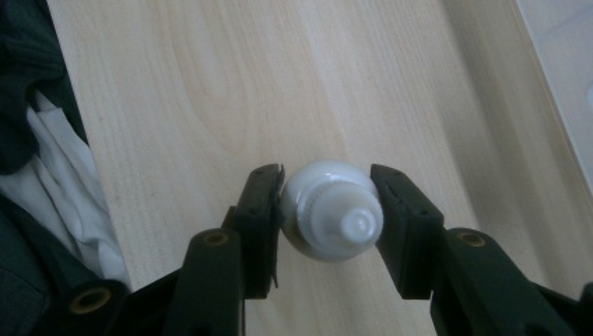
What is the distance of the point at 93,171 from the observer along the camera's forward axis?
8.31 inches

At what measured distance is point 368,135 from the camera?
14.1 cm

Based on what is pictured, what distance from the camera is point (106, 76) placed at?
137mm

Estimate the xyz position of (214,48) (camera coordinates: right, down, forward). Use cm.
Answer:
(-3.8, -5.5, 14.0)

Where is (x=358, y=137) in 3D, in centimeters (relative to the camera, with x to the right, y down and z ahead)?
(2.9, -1.4, 14.0)

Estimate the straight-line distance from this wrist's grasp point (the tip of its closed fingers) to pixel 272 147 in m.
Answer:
0.036

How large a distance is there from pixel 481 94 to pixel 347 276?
4.19 inches

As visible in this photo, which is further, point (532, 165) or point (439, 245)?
point (532, 165)

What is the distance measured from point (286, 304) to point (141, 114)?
107 mm

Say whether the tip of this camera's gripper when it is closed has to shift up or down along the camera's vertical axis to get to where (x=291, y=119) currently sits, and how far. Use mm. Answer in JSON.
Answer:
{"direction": "up", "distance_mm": 29}

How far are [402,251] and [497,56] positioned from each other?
124 millimetres

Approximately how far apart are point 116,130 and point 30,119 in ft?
0.420

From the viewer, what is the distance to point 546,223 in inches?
5.58

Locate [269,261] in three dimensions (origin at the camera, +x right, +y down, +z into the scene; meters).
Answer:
(-0.007, 0.023, 0.076)

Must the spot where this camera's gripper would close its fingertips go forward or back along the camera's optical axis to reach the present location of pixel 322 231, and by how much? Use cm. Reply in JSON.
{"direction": "back", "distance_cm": 3.6}

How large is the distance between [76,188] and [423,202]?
22.4cm

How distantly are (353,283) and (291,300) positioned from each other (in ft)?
0.094

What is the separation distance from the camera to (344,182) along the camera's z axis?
3.14 inches

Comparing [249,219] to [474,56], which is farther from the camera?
[474,56]

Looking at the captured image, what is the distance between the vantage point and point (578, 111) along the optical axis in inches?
5.71

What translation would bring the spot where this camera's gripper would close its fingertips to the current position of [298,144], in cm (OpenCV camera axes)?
(-0.8, -1.7, 2.7)

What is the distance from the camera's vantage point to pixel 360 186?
0.079 meters

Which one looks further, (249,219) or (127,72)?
(127,72)

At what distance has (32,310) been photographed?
183mm

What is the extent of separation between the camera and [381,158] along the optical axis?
140 mm
